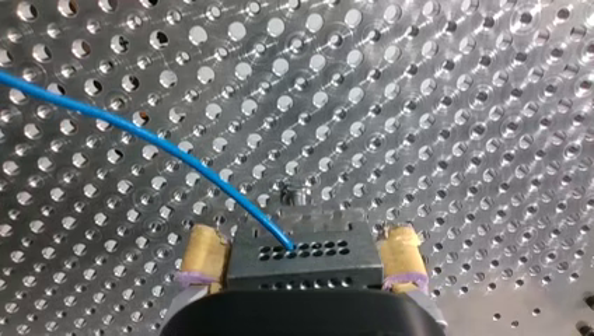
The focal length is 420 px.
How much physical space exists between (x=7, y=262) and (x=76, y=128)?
4.29 inches

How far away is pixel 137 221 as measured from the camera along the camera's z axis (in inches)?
10.28

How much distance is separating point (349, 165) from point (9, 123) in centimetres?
19.0

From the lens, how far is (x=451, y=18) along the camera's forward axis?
22.0 centimetres

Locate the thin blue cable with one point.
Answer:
(140,133)

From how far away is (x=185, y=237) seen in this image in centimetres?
26.8

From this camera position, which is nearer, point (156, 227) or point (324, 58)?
point (324, 58)

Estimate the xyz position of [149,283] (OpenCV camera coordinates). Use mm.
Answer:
(-100, 69, 282)

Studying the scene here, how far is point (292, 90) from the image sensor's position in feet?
0.757

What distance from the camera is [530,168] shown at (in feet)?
0.858

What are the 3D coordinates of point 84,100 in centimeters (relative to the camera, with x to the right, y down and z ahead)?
(-11.5, -4.3, 22.7)

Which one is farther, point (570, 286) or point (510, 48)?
point (570, 286)

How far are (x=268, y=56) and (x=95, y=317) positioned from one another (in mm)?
214

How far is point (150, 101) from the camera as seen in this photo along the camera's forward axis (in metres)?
0.230

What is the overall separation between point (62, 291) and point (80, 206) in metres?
0.068

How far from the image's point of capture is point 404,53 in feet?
0.741

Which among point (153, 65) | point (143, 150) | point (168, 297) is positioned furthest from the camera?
point (168, 297)

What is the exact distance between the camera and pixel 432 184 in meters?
0.262
